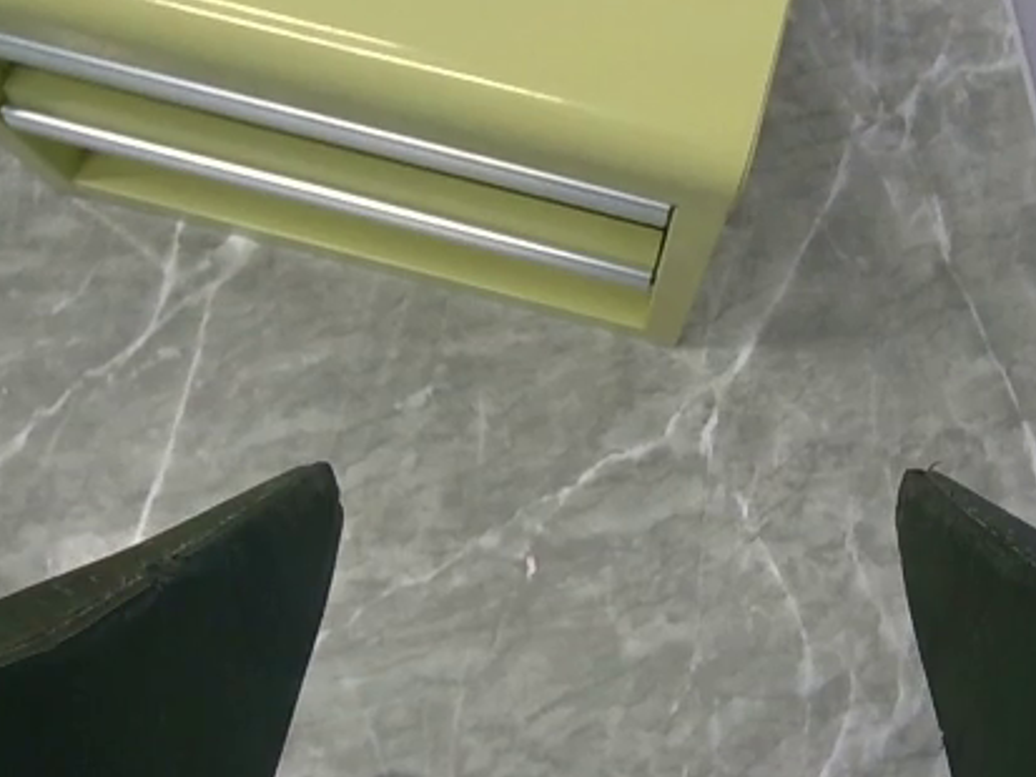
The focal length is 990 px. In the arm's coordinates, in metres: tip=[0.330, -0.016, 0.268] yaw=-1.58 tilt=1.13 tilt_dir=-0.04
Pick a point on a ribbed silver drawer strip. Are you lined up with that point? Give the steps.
Ribbed silver drawer strip: at (272, 114)
Spot straight below the gripper: (600, 577)
Offset right in the picture: about -0.099 m
Offset up in the picture: about 0.124 m
Picture right, in the arm's axes = (cos(yaw), sin(yaw)) = (cos(-1.58), sin(-1.58)) = (-0.009, -1.000)
Picture up, in the arm's axes = (-sin(yaw), cos(yaw)) = (1.000, -0.009)
Move = offset right * picture right + offset up * picture up = -0.099 * (-0.009, -1.000) + 0.124 * (1.000, -0.009) = (0.125, 0.098) m
Goal = tip + move = (0.330, -0.016) + (0.125, 0.098) = (0.455, 0.082) m
Distance to move = sqrt(0.125^2 + 0.098^2) = 0.159 m
Lined up (within 0.02 m)? 0.159 >= 0.02, so no
